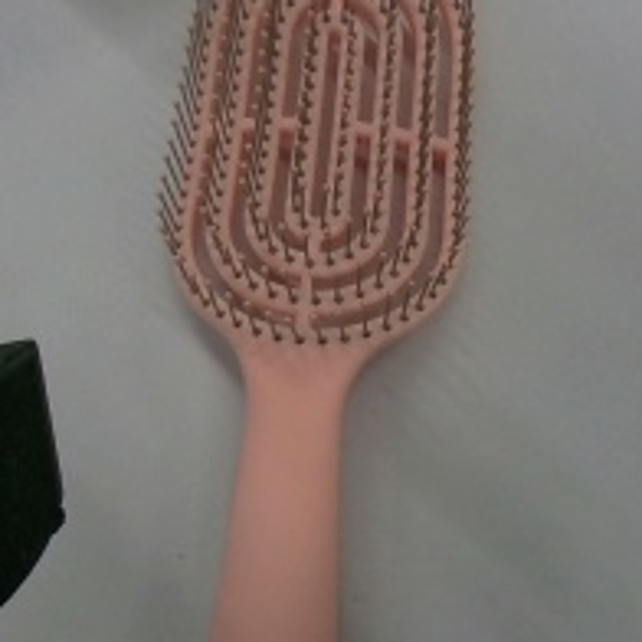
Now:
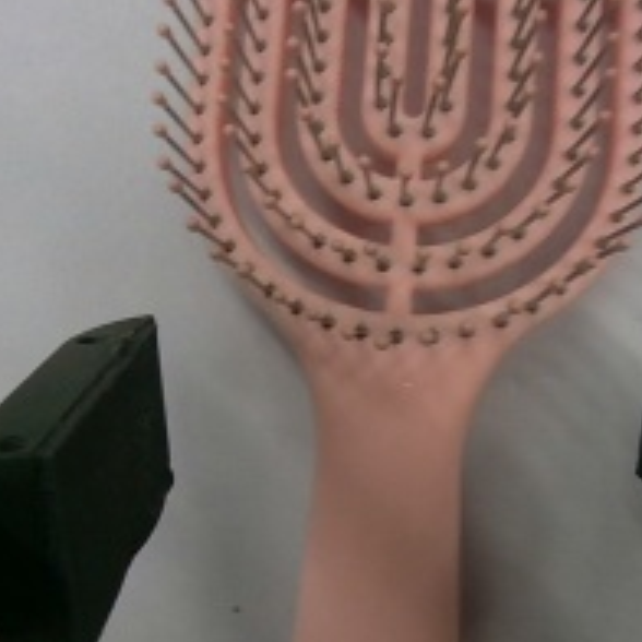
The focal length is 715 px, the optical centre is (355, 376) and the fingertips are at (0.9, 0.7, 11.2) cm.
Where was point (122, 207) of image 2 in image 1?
[123, 273]
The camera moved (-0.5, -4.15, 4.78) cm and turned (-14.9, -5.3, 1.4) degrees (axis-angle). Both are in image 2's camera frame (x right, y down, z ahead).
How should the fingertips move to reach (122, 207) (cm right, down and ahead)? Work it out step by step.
Match in image 1: (123, 273)
Lens distortion: small
Without the rotation = (123, 273) rotated by (14.9, 5.3, -1.4) degrees = (175, 82)
Parallax in y = 82 − 207 = -125 px
Pixels from centre = 82 − 376 = -294 px
Depth = (focal length × move down − pixels from centre × move ahead) / parallax = (715 × (-4.15) − (-294) × 4.78) / (-125) = (-2967.25 − (-1405.32)) / (-125) = -1561.93 / (-125) = 12.5 cm
Right of the camera = (x − centre x) × depth / focal length = (122 − 355) × 12.5 / 715 = -4.1 cm
Down from the camera = (y − centre y) × depth / focal length = (207 − 376) × 12.5 / 715 = -3.0 cm
From the fingertips = (right, down, depth) − fingertips = (-4.1, -3.0, 12.5) − (0.9, 0.7, 11.2) = (-5.0, -3.7, 1.3) cm
Is that point where the fingertips would close? no
